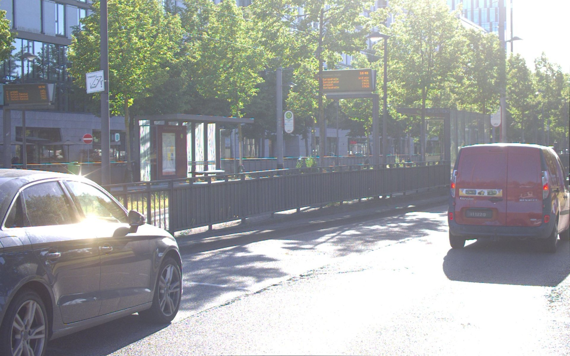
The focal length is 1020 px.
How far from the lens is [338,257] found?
619 inches

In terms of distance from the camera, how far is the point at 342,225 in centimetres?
2171

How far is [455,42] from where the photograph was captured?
3521cm

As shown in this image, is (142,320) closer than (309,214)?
Yes

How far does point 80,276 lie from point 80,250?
19 centimetres

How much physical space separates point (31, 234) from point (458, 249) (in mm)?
10755

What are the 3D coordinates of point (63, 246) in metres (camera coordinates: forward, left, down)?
(7.11, 1.53, 0.50)

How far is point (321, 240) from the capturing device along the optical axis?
1846cm

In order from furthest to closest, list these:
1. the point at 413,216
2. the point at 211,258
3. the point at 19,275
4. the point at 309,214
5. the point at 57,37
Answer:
1. the point at 57,37
2. the point at 413,216
3. the point at 309,214
4. the point at 211,258
5. the point at 19,275

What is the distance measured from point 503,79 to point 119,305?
37.4m

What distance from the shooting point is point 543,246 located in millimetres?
16182

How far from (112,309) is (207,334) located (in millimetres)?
1221

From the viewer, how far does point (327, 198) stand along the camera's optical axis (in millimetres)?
23035

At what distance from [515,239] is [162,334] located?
8.32 meters

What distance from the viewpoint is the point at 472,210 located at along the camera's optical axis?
52.7 ft

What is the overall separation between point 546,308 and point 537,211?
5.24 meters

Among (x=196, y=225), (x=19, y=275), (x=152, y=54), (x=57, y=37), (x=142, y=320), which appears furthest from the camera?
(x=57, y=37)

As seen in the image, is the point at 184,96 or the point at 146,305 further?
the point at 184,96

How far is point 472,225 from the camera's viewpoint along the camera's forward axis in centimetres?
1607

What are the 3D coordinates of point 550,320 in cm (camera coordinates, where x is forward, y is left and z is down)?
(989, -260, 141)

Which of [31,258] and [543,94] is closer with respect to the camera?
[31,258]

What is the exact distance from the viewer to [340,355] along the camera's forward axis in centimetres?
793

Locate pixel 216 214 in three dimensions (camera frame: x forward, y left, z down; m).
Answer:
(17.94, 1.17, 0.70)
